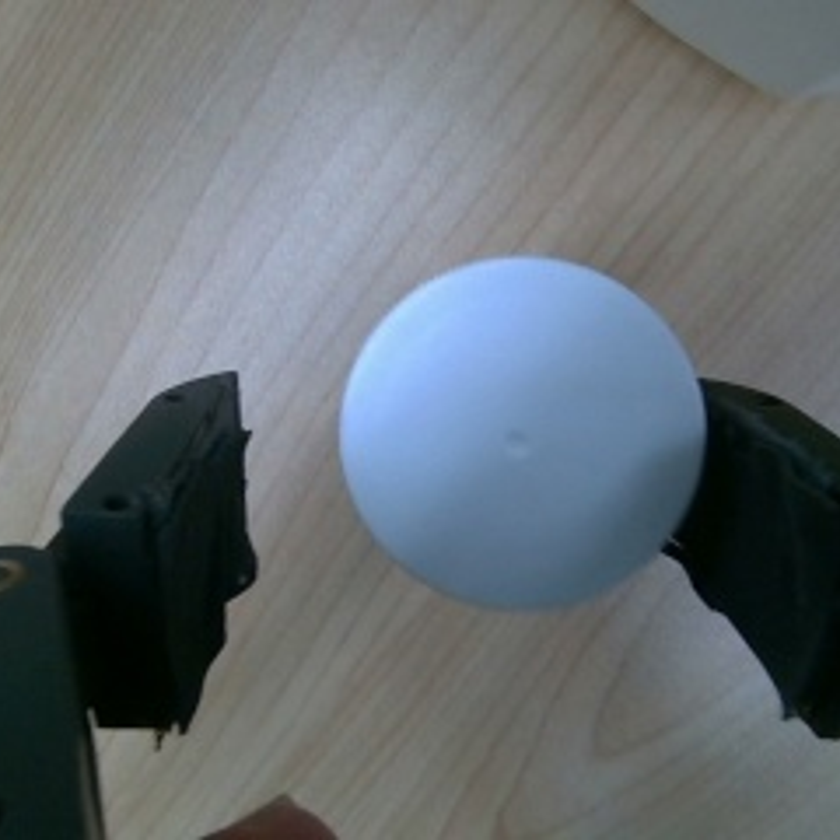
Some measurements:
- grip width for the small white disc: 40 mm.
- the small white disc observed depth: 84 mm.
